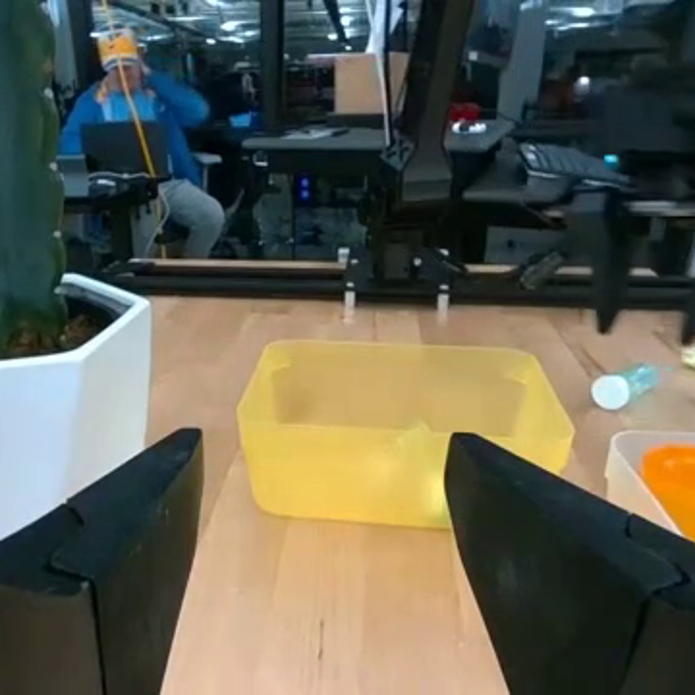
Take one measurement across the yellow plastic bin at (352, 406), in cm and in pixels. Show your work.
Physical size ≈ 18.0 cm
Opposite edges: (239, 429), (571, 441)
Apparent size = √((571 − 239)² + (441 − 429)²) = 332 px
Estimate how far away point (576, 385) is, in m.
0.534
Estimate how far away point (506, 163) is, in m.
1.256
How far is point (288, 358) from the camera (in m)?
0.466
